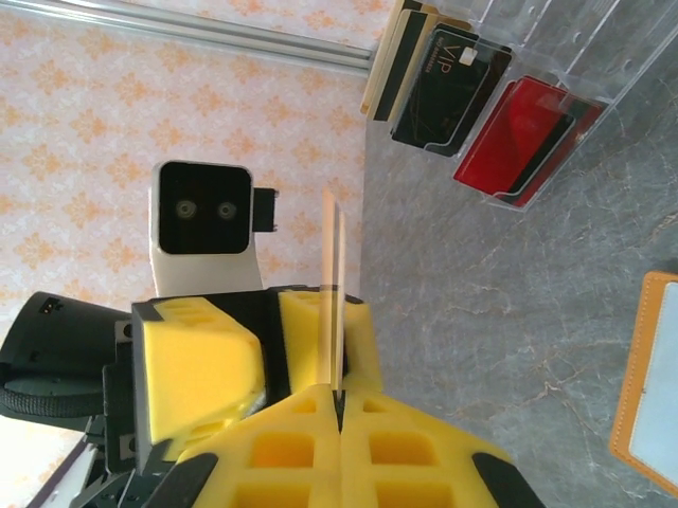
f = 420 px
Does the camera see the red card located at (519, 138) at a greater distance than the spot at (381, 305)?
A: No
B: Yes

A

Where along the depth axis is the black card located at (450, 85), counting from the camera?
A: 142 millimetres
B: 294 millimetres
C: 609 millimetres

B

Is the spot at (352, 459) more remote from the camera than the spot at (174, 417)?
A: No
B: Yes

A

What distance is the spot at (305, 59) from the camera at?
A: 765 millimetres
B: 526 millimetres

A

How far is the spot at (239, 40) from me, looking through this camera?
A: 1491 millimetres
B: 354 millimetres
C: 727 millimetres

C

